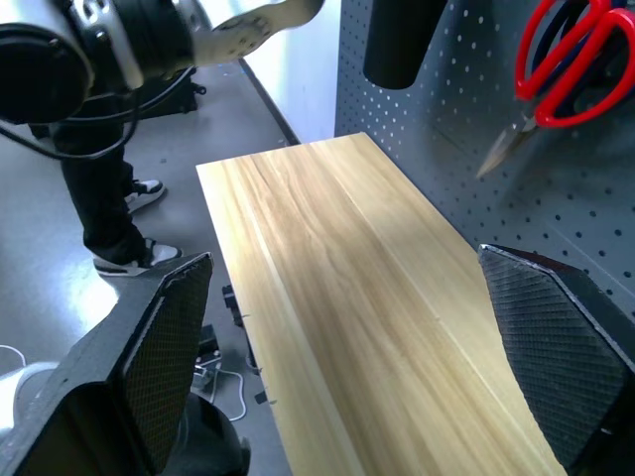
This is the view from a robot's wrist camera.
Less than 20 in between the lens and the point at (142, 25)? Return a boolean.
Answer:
true
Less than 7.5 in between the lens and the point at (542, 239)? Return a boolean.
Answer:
false
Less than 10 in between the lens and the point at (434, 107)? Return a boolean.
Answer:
false
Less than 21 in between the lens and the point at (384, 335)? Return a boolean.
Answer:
true
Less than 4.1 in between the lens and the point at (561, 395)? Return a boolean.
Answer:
true
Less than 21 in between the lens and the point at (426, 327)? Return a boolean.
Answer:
true
